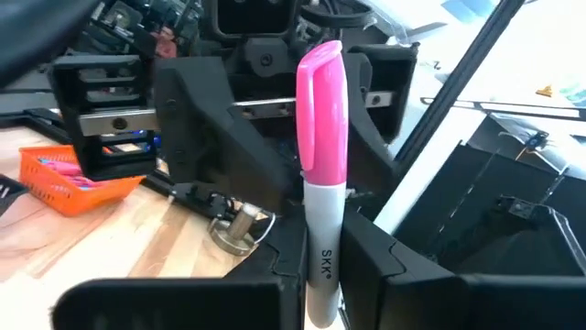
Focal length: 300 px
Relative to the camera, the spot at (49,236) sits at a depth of 15 inches.
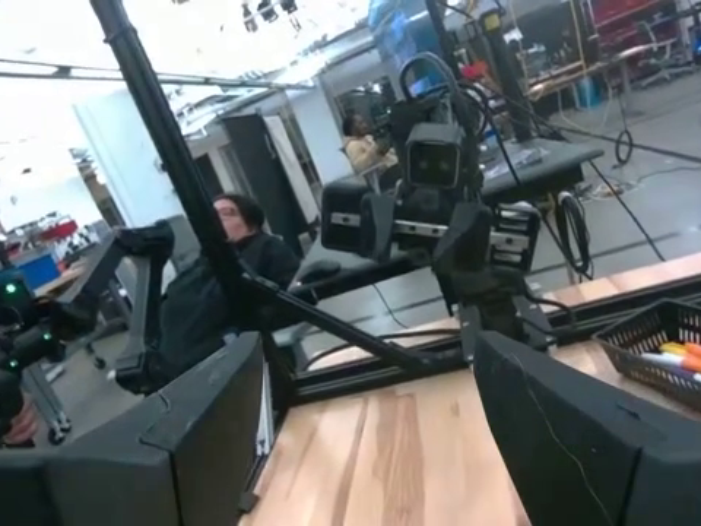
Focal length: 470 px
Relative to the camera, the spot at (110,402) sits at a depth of 132 inches.
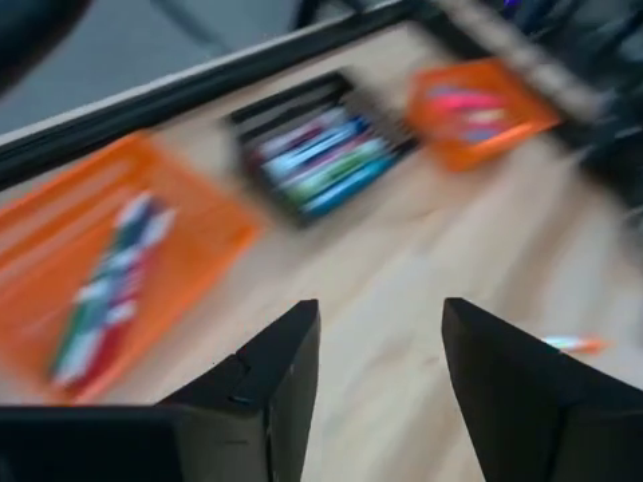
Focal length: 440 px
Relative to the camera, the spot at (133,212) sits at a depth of 13 inches.
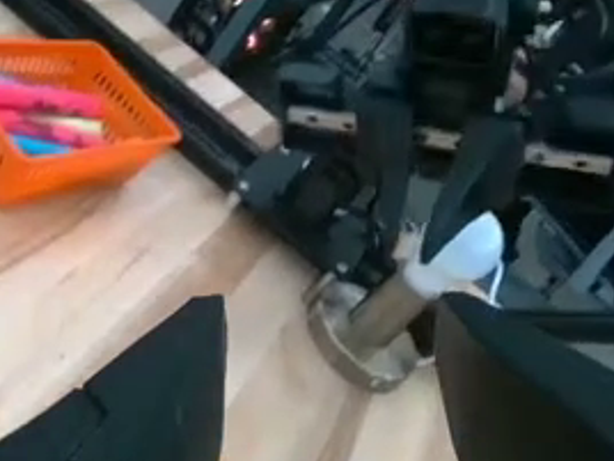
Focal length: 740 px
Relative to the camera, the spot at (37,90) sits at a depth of 20 inches.
